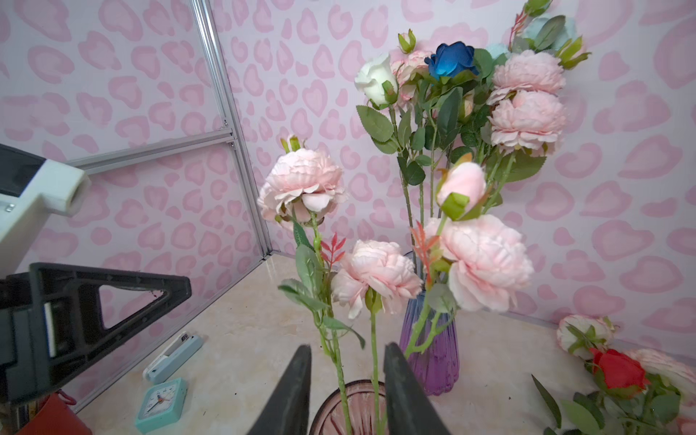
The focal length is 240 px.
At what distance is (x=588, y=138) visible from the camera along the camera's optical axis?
39.5 centimetres

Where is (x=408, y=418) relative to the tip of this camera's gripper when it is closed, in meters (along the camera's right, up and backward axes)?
(0.017, 0.003, 0.033)

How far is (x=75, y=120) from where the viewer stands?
1.564ft

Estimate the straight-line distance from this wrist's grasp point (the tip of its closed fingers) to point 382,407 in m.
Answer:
0.180

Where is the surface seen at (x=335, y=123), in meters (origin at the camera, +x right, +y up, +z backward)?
(-0.025, 0.219, -0.601)

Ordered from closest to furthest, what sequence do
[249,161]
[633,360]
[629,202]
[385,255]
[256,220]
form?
[385,255] < [633,360] < [629,202] < [249,161] < [256,220]

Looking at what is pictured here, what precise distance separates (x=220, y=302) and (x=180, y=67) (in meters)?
0.582

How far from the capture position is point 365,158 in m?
0.597

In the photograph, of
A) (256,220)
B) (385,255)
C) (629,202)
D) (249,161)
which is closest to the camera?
(385,255)

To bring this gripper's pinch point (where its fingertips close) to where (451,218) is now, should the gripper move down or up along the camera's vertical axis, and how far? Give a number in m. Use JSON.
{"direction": "up", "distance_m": 0.051}

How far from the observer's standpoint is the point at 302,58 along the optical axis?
22.71 inches

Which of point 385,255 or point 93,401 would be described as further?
point 93,401

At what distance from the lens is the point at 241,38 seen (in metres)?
0.628

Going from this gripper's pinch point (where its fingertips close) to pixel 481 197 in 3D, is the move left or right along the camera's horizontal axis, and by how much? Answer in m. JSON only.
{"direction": "right", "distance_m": 0.088}

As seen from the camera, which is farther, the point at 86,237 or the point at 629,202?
the point at 86,237

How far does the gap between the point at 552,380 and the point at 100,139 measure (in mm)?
968

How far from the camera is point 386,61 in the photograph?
300 millimetres

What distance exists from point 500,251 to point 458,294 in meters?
0.038

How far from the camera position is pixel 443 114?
0.333 meters

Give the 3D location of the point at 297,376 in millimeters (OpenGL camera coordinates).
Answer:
(-15, -46, -75)

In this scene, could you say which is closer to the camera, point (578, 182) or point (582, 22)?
point (582, 22)

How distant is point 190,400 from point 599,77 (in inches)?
33.65

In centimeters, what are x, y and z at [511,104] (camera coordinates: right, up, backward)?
(17.6, 11.4, -25.9)

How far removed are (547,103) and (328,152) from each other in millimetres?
469

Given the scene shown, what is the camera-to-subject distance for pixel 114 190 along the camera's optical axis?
1.762 feet

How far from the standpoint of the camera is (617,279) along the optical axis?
44.6cm

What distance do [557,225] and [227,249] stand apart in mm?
860
